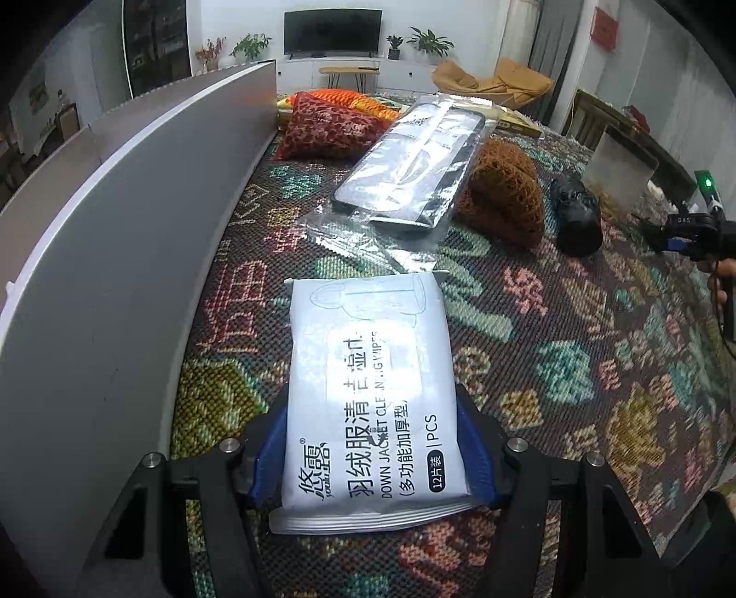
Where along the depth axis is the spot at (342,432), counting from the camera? 0.095 metres
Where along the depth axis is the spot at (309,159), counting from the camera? 0.240 metres
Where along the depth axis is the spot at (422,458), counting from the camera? 0.090 metres
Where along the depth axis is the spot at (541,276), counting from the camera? 0.181 metres
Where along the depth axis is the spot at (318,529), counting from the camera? 0.081 metres
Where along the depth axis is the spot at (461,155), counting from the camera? 0.184 metres
